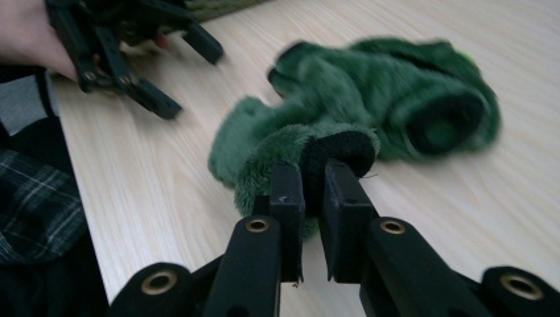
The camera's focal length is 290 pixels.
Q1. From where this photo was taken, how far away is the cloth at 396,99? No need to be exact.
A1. around 8 inches

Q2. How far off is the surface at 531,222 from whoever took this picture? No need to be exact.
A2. around 8 inches

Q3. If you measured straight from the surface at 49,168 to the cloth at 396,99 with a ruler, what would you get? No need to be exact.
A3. around 13 inches

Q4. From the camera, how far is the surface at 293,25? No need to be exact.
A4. around 13 inches

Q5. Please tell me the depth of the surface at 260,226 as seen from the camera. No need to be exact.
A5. around 3 inches

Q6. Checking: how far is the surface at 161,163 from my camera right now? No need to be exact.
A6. around 9 inches

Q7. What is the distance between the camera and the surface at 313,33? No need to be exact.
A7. around 13 inches

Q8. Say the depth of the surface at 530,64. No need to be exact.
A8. around 11 inches

